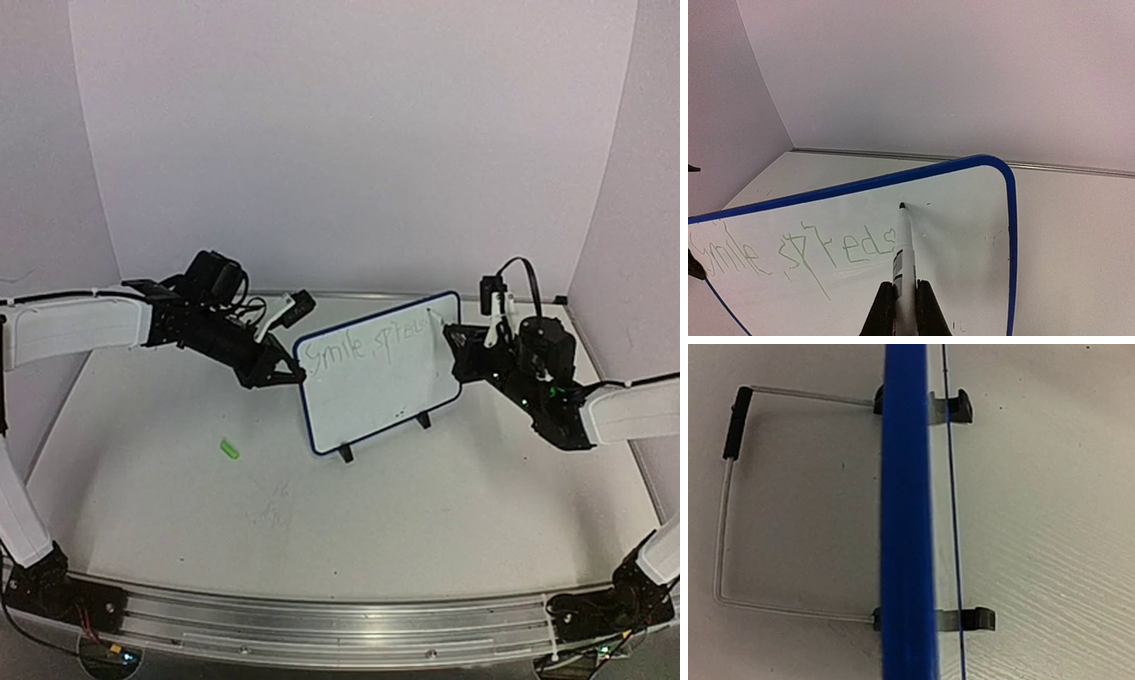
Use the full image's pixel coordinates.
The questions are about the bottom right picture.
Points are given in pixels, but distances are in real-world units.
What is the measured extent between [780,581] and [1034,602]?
0.168 metres

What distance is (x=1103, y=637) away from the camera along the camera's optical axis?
27.3 centimetres

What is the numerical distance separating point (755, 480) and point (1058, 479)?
0.743 feet

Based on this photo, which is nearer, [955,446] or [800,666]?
[800,666]

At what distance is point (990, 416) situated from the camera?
1.081ft

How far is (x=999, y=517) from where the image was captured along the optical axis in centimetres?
29.6

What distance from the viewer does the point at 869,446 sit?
299 mm

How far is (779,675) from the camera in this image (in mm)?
230

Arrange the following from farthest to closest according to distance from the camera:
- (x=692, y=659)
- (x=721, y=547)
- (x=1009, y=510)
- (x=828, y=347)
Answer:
1. (x=828, y=347)
2. (x=1009, y=510)
3. (x=721, y=547)
4. (x=692, y=659)

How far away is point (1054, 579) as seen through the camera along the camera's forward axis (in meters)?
0.285

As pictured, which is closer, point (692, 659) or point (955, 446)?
point (692, 659)

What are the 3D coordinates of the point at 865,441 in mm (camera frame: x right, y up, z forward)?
(-33, 51, 300)

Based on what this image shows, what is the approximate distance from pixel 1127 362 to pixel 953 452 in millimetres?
251

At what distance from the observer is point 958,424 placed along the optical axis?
12.65 inches

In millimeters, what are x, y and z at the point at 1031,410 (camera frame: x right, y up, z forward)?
(101, 86, 340)

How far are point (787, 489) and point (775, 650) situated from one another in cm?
10.5

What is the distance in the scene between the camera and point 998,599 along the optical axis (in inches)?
10.70
